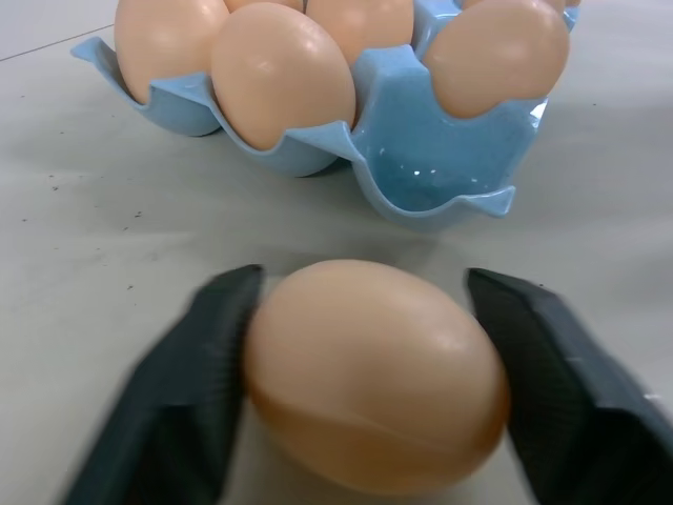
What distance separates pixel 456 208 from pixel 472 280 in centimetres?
2.2

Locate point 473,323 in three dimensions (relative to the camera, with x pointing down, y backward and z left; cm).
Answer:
(1.3, -7.9, -2.7)

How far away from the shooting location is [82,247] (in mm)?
119

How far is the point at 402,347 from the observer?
0.229 feet

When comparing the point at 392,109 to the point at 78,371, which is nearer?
the point at 78,371

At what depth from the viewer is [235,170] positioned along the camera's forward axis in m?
0.144

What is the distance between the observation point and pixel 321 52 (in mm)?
112

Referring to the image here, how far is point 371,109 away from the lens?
0.126 m

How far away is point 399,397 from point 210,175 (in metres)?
0.105

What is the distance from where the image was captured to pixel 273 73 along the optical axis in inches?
4.28

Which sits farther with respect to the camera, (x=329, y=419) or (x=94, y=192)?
(x=94, y=192)

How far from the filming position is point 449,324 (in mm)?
75

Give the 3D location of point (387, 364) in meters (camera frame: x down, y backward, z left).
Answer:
(0.018, -0.068, -0.009)

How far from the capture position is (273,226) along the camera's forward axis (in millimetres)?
128

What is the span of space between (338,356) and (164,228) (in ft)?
0.263

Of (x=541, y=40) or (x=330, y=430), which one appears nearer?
(x=330, y=430)

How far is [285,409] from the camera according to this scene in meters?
0.070

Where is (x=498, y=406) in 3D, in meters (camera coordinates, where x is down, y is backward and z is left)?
(0.027, -0.071, -0.029)

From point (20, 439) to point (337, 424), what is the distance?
6.7cm

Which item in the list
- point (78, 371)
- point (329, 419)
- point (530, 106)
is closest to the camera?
point (329, 419)

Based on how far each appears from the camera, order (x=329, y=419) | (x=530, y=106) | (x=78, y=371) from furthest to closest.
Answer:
1. (x=530, y=106)
2. (x=78, y=371)
3. (x=329, y=419)

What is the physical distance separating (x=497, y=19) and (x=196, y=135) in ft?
0.357
